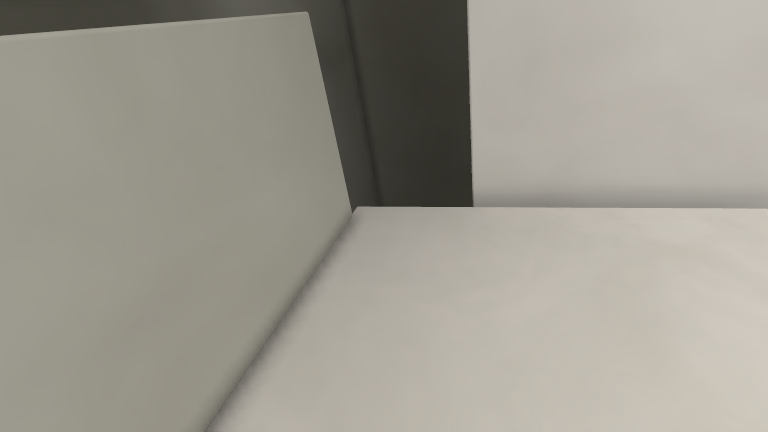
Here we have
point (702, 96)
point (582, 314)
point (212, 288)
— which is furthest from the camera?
point (702, 96)

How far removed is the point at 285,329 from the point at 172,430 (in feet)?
0.648

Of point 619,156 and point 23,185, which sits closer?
point 23,185

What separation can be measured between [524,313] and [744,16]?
23.21 inches

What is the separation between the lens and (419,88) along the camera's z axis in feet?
6.102

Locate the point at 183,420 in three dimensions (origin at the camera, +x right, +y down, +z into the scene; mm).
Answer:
(-224, 228, 398)

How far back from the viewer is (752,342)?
0.428 metres

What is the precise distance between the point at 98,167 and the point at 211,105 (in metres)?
0.156

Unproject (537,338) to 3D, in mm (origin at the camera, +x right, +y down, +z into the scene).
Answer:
(205, 164, 477)

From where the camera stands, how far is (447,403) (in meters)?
0.418

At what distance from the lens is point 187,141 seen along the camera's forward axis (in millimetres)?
399

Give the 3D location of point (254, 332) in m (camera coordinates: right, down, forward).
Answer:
(-0.186, 0.167, 0.513)

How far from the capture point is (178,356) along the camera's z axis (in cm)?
39.1

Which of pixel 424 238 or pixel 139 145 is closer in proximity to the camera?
pixel 139 145

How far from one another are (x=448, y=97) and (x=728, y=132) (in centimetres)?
131.3

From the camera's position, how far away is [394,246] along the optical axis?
28.19 inches

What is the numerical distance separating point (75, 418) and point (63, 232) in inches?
6.11

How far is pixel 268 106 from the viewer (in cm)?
53.7

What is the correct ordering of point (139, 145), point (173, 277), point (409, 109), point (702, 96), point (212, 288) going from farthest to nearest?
point (409, 109), point (702, 96), point (212, 288), point (173, 277), point (139, 145)

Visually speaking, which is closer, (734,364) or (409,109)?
(734,364)

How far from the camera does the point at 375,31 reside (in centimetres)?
177.8

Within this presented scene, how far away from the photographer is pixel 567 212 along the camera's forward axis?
731 mm

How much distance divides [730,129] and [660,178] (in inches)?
5.11
